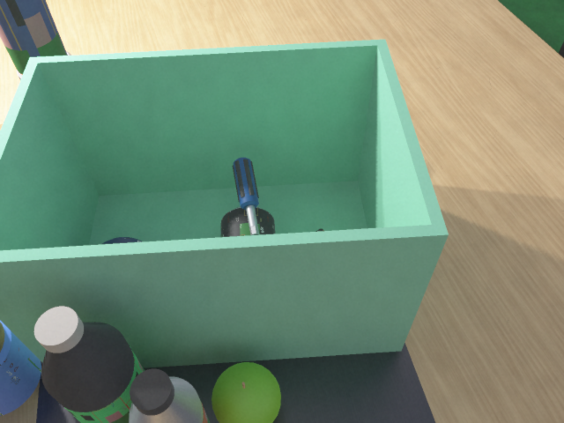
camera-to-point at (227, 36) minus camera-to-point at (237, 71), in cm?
38.7 cm
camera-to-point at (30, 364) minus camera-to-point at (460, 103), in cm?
-29.3 cm
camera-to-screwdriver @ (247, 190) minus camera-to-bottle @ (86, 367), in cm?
20.6 cm
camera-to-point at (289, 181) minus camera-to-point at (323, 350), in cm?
15.8 cm
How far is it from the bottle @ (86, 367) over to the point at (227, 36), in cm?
72.0 cm
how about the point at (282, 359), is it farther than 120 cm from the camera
No
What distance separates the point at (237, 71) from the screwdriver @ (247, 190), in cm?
13.2 cm
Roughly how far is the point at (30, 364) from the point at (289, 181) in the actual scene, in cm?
38.1 cm
